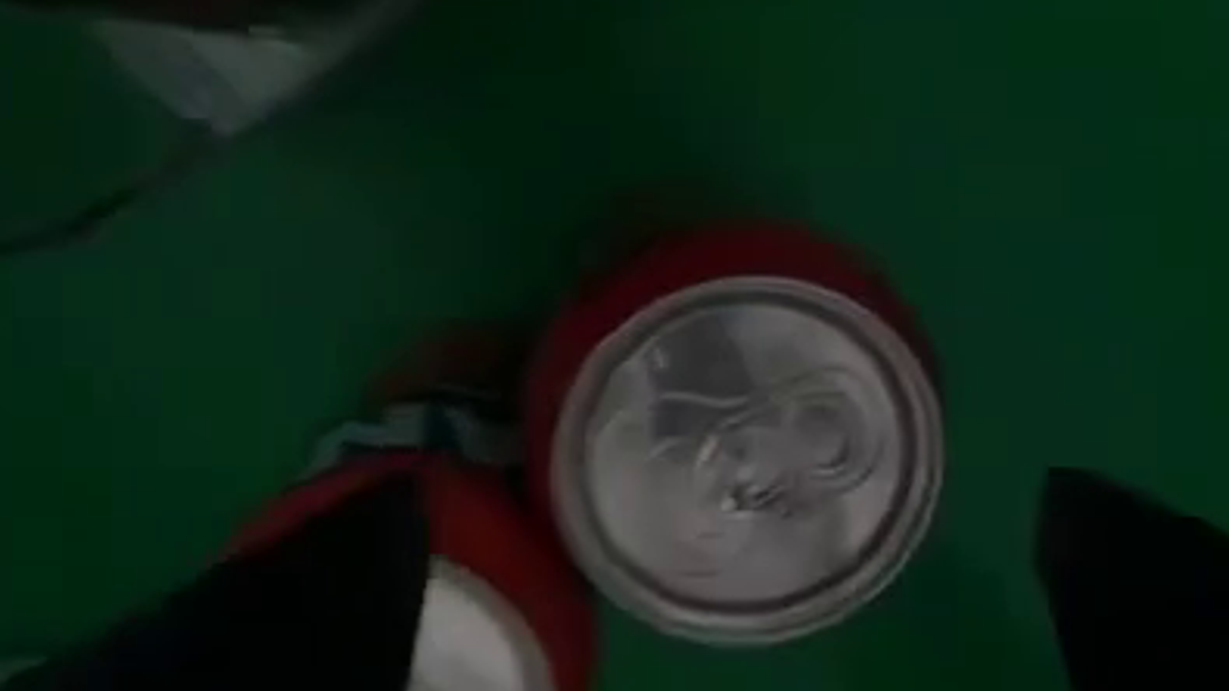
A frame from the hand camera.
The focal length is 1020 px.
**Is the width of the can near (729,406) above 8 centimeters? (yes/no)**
no

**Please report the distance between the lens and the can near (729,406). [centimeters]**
14.3

